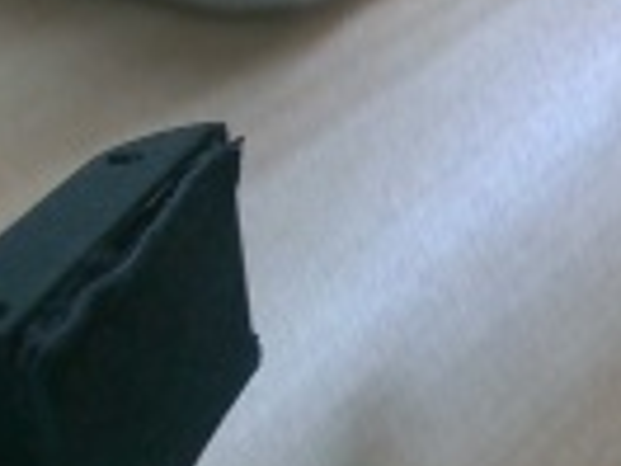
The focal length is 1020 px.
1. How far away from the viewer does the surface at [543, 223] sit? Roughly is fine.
16 centimetres from the camera.
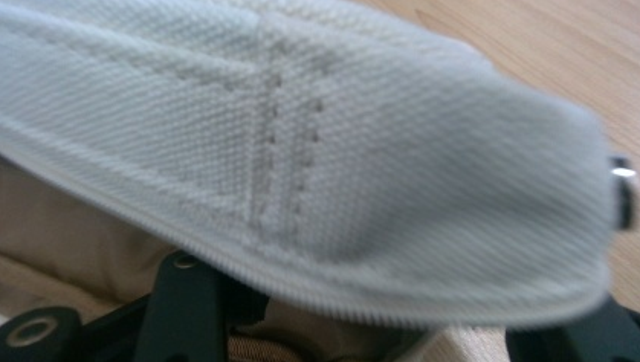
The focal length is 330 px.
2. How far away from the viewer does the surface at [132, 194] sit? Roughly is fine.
8 centimetres from the camera.
